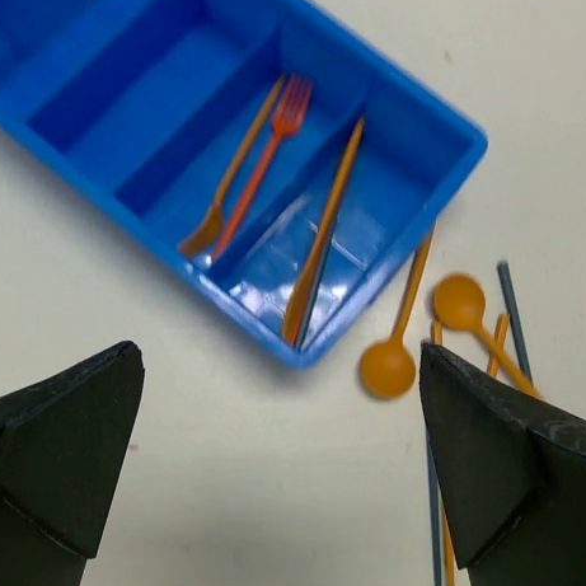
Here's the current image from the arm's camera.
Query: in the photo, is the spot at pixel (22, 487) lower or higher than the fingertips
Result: The spot at pixel (22, 487) is lower in the photo.
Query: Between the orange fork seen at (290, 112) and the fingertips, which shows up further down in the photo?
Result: The fingertips are further down in the photo.
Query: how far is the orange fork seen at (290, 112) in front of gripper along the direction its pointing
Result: 11.3 inches along the approach axis.
